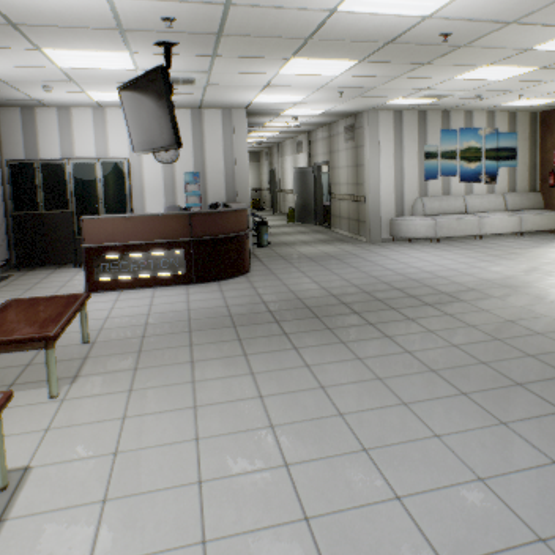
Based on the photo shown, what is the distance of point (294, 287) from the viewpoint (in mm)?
7920

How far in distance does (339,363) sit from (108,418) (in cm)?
195

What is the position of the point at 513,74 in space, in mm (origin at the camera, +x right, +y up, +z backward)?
(3921, 3368, -7688)

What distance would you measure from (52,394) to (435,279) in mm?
5652

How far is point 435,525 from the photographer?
2521 millimetres

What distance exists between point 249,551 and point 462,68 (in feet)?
23.3

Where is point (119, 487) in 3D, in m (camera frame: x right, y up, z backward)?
(-0.86, -1.16, -3.09)

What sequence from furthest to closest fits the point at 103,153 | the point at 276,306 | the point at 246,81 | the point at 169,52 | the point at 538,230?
the point at 538,230, the point at 103,153, the point at 246,81, the point at 276,306, the point at 169,52

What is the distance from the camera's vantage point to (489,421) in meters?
3.44

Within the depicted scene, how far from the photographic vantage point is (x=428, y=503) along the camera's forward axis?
8.81 feet

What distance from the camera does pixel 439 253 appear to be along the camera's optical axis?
10.5m

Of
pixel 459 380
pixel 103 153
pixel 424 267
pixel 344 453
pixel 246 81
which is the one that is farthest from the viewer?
pixel 103 153

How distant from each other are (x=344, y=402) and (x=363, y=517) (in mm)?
1297

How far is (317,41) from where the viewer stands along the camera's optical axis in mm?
5680

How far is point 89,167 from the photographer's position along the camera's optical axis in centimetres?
1053

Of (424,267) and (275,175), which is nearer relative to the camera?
(424,267)

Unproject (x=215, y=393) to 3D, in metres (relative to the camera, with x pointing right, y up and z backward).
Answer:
(-0.47, -0.90, -4.25)

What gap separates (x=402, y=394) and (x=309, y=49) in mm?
4342

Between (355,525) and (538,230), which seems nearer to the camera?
(355,525)

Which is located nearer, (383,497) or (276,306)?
(383,497)

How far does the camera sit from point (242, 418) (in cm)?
379

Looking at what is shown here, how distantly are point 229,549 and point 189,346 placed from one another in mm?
3072

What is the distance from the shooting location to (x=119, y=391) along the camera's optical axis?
4.43 metres
